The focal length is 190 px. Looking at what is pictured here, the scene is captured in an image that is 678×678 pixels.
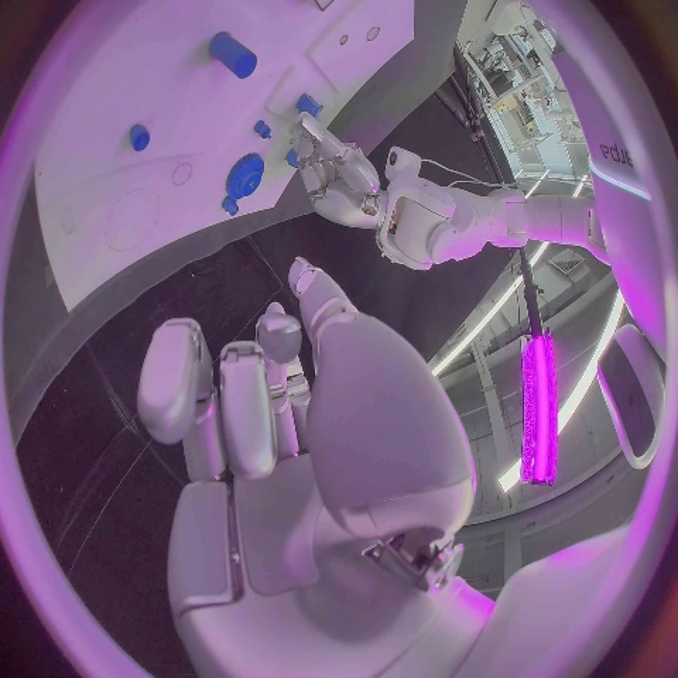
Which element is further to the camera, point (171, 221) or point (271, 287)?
point (271, 287)

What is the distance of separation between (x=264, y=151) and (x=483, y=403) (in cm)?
303.0

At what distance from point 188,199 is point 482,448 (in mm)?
3308

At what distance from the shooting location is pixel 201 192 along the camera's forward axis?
17.8cm

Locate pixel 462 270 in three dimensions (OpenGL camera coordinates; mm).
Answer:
(868, 368, -1069)

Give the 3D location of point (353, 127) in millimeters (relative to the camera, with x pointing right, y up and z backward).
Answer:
(49, 397, -340)

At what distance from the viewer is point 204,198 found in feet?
0.62

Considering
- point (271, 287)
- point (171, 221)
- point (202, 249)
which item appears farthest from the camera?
point (271, 287)

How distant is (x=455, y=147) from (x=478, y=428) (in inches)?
108.30

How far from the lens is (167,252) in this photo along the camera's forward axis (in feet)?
0.64

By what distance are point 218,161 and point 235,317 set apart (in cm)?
75.1

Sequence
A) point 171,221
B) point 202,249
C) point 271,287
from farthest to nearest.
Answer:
point 271,287, point 202,249, point 171,221

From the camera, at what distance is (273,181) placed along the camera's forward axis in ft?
1.00

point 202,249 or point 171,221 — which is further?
point 202,249

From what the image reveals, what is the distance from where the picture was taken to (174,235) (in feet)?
0.61

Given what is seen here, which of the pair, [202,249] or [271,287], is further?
[271,287]

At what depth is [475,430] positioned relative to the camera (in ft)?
7.04

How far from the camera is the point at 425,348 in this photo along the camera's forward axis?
1.26 metres

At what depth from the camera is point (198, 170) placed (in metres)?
0.15

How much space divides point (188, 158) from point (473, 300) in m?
1.56

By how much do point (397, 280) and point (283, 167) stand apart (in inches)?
36.03

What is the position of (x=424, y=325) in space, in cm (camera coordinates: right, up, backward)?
(61.8, 7.3, -119.7)

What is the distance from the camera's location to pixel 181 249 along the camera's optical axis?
0.732 feet
